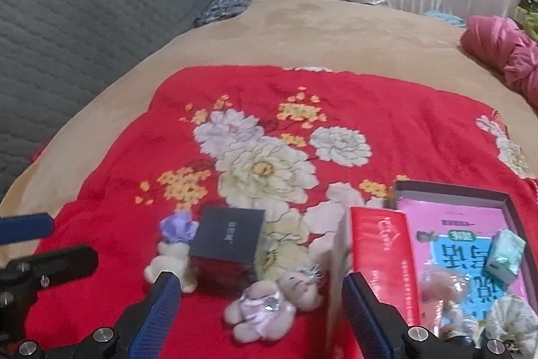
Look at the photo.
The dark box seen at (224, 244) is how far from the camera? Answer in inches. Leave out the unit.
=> 11.8
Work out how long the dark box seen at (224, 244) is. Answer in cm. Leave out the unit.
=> 10.5
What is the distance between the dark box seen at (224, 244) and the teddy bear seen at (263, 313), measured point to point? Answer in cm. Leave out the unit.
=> 8.3
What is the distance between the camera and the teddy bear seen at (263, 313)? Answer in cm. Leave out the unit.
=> 28.0
